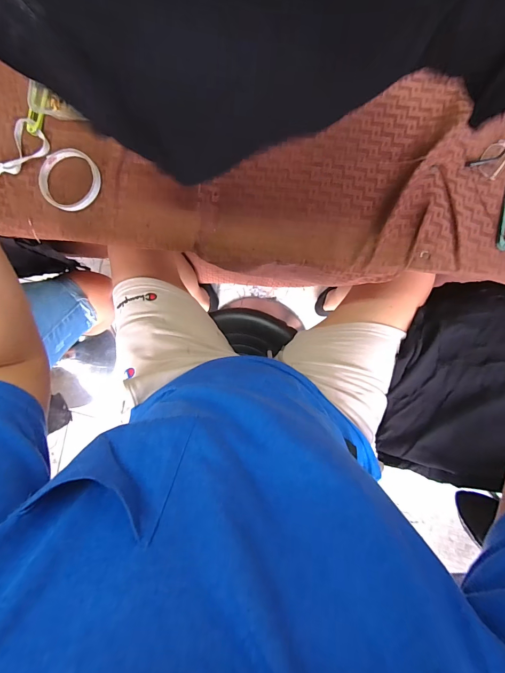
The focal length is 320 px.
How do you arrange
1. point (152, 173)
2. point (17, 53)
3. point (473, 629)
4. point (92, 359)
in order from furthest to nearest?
1. point (92, 359)
2. point (152, 173)
3. point (17, 53)
4. point (473, 629)

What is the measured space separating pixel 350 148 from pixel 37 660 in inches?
21.88

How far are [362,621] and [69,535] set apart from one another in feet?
0.63

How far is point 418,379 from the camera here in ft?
1.83

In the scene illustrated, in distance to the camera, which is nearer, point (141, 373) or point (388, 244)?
point (388, 244)

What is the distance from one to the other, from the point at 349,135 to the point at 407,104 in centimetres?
9.1

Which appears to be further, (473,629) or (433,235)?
(433,235)

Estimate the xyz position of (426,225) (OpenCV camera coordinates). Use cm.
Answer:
(24.1, -15.9, 43.9)

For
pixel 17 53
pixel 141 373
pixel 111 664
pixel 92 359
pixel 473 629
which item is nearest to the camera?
pixel 111 664

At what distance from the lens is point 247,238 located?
1.484ft

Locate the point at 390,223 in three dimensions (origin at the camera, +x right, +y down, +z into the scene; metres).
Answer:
(0.189, -0.159, 0.433)

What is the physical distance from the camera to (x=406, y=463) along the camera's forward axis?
59.2 centimetres

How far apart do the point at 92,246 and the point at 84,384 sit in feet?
2.37

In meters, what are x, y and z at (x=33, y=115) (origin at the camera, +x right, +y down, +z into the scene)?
(-0.315, -0.321, 0.418)

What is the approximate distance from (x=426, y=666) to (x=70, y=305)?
0.71 meters

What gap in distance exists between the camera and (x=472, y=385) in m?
0.55

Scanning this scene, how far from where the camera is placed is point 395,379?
0.57m

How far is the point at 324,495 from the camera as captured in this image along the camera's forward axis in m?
0.28

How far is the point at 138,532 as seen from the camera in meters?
0.23

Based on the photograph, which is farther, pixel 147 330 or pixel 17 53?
pixel 147 330

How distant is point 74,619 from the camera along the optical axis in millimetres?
198

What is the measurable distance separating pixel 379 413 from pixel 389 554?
37.2 cm

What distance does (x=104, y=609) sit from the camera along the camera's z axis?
0.20m
